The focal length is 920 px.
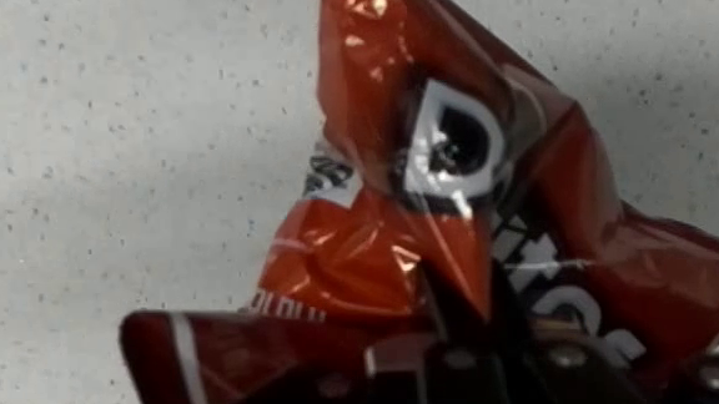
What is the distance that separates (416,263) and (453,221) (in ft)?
0.04

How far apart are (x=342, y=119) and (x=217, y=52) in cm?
22.1

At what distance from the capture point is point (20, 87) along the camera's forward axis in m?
0.37

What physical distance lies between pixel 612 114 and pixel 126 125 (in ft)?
0.66

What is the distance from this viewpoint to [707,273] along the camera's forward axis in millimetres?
172

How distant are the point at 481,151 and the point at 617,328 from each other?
43 millimetres

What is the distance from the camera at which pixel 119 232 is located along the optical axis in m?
0.39

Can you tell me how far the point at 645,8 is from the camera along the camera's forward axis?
377mm

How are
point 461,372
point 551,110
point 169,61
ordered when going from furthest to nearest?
point 169,61, point 551,110, point 461,372

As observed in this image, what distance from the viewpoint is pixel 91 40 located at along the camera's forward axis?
367mm

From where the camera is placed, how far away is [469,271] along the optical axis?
0.483ft

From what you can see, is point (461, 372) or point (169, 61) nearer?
point (461, 372)

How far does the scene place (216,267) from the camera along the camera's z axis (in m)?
0.40

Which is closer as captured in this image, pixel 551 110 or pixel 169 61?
pixel 551 110

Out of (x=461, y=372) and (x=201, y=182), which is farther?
(x=201, y=182)

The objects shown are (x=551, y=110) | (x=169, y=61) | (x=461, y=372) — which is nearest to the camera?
(x=461, y=372)

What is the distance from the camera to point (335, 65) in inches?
6.41

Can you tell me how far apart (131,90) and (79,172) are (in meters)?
0.04

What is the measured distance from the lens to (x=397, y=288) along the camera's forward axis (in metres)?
0.16

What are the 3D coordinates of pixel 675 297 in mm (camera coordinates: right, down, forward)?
(56, 17, 166)

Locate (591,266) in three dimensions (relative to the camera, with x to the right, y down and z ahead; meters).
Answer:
(0.040, 0.011, 0.164)

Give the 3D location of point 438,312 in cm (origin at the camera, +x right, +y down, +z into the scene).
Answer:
(1.3, 1.8, 14.8)

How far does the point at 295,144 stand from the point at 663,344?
0.779 feet
